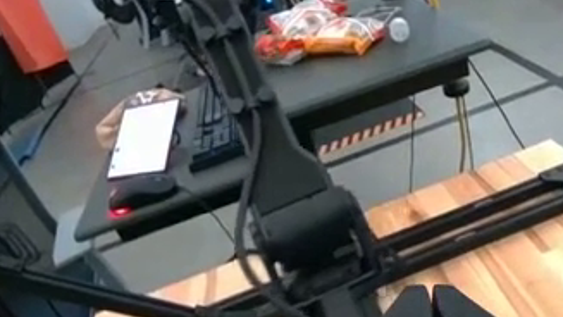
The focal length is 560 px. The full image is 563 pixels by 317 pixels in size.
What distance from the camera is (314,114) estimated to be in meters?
0.943

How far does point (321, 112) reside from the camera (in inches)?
37.16

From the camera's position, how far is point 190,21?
0.489 meters

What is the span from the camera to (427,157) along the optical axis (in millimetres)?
2596

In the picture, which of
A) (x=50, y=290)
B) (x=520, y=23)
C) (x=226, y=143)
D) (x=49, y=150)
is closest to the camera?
(x=50, y=290)

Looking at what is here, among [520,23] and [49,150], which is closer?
[520,23]

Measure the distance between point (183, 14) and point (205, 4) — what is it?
0.027m

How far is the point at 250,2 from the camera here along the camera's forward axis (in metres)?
0.498

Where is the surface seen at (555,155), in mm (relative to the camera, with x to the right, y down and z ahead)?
(412, -6, 784)

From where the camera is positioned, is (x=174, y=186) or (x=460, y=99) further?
(x=460, y=99)

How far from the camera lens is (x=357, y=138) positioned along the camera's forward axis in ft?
10.008

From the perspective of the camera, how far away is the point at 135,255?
2568 millimetres

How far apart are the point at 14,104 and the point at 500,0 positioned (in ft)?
14.693

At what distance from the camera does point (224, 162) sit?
3.413 feet

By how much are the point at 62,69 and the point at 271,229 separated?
239.12 inches

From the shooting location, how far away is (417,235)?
0.730 metres

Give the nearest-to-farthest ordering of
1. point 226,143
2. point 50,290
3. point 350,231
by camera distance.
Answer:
point 350,231, point 50,290, point 226,143

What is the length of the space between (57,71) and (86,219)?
5.383 metres

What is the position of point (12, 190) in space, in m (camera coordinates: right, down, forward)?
(-0.698, 0.091, 1.614)

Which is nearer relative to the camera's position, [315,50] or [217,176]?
[217,176]

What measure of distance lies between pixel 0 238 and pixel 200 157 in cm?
40.0

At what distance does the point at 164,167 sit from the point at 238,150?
0.139 metres

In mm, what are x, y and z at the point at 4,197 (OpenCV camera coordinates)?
(-711, 108, 1594)
